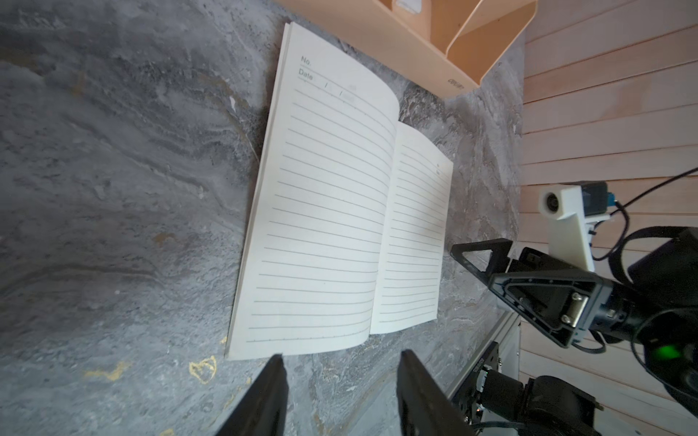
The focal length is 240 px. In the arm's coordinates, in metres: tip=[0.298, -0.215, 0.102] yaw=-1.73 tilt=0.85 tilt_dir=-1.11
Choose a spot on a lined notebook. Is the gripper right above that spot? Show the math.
Lined notebook: pixel (340, 268)
Going straight down, the gripper lands at: (252, 305)
Error right in the picture ≈ 0.074 m
Error up in the picture ≈ 0.012 m
Picture right, in the arm's axes = (cos(yaw), sin(yaw)) = (cos(-1.73), sin(-1.73)) = (-0.159, -0.987)
Picture up, in the arm's axes = (-sin(yaw), cos(yaw)) = (0.987, -0.159)
Move = error right × picture right + error up × picture up = 0.074 × (-0.159, -0.987) + 0.012 × (0.987, -0.159) = (0.000, -0.075) m
New position = tip + move = (0.298, -0.215) + (0.000, -0.075) = (0.298, -0.290) m
Length of the move = √(0.000² + (-0.075)²) = 0.075 m
Lined up (within 0.02 m)? 0.075 ≥ 0.02, so no
